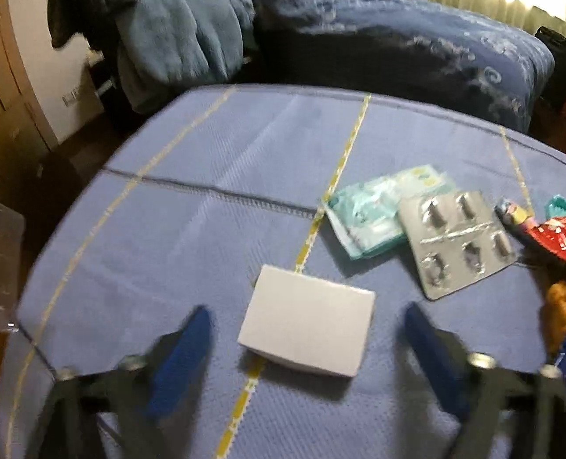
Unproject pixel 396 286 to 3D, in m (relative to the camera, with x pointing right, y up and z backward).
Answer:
(0.058, -0.029, -0.128)

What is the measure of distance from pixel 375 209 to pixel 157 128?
0.248m

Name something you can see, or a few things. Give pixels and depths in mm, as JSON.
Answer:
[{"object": "woven cloth counter", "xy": [229, 152], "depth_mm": 212}, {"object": "flat white box", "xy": [306, 330], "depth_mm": 98}]

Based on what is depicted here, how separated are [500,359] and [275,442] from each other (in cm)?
11.6

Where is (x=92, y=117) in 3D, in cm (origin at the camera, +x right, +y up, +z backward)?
(-144.7, 83.2, -152.1)

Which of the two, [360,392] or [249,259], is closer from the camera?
[360,392]

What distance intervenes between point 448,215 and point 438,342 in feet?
0.287

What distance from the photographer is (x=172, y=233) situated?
0.166m

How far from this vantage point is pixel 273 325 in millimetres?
100

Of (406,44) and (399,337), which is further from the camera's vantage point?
(406,44)

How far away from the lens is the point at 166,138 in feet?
0.802

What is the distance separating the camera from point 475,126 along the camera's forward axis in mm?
219

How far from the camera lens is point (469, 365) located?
60 mm

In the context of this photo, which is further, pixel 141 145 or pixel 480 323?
pixel 141 145

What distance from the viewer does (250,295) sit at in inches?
5.28

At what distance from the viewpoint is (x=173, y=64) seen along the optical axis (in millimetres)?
427

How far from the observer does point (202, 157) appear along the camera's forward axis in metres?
0.213

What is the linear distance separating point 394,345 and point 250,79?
0.694m
